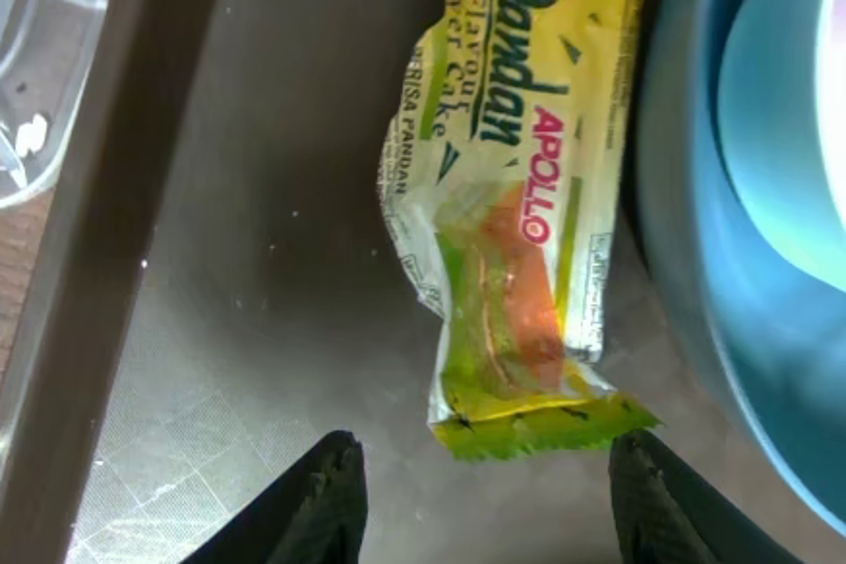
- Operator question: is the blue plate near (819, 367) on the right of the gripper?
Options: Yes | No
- Yes
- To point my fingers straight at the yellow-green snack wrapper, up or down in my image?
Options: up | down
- up
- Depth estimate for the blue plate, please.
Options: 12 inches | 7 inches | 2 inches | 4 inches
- 7 inches
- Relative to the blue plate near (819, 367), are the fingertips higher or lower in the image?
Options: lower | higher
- lower
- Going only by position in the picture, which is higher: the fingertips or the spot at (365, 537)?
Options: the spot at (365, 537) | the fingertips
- the fingertips
